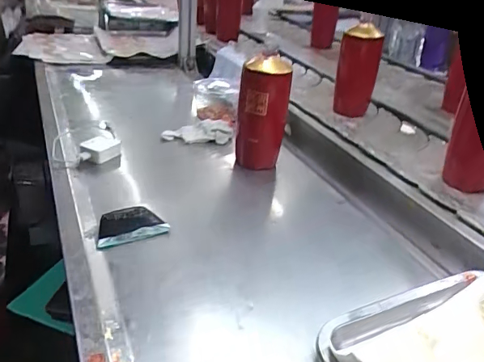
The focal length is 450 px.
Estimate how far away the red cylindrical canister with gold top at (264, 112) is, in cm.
78.0
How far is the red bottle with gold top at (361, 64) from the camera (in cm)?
98.8
